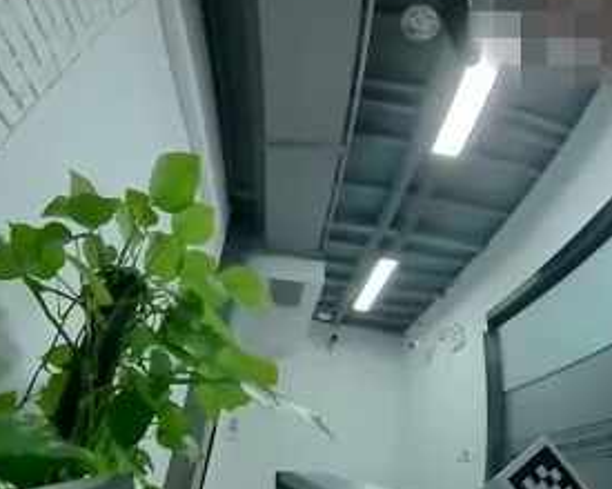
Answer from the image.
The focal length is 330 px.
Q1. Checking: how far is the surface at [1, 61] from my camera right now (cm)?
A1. 51.0 centimeters

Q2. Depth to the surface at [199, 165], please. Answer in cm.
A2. 58.0 centimeters

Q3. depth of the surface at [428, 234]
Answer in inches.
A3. 140.7 inches

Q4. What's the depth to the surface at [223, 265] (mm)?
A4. 2879 millimeters

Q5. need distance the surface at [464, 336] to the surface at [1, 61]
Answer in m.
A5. 4.169 meters

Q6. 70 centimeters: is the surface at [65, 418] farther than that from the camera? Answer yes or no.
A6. no

